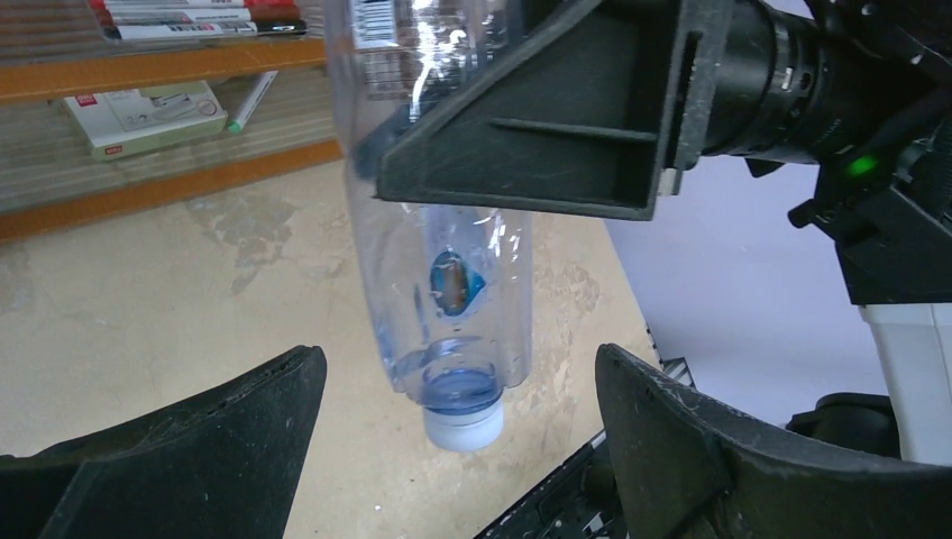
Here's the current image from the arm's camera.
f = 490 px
<question>Side offset from my fingertips to the bottle at x=445, y=255, in mm? Digits only. Use signs: + is right.</question>
<answer>-4</answer>
<question>Is the cap at x=460, y=432 inside 80 mm of the manipulator's finger tips? Yes or no?</question>
<answer>yes</answer>
<question>From the fingertips, how far forward (along the gripper axis) is the bottle at x=445, y=255, in mm? Digits only.</question>
<answer>23</answer>
